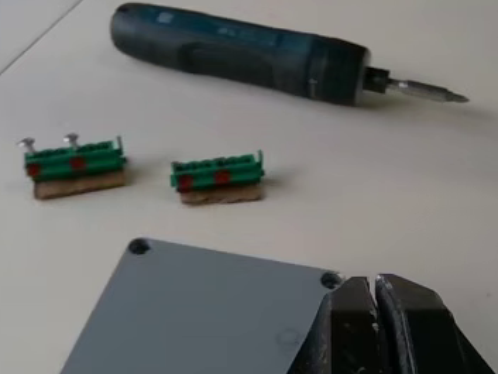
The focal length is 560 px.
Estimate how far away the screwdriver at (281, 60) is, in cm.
34.3
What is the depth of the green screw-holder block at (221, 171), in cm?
27.7
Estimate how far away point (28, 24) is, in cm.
37.9
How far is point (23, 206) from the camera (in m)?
0.273
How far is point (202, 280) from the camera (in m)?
0.176
